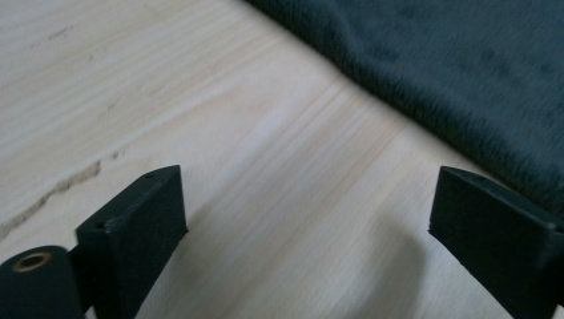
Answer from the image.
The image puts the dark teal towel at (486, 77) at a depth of 138 mm.
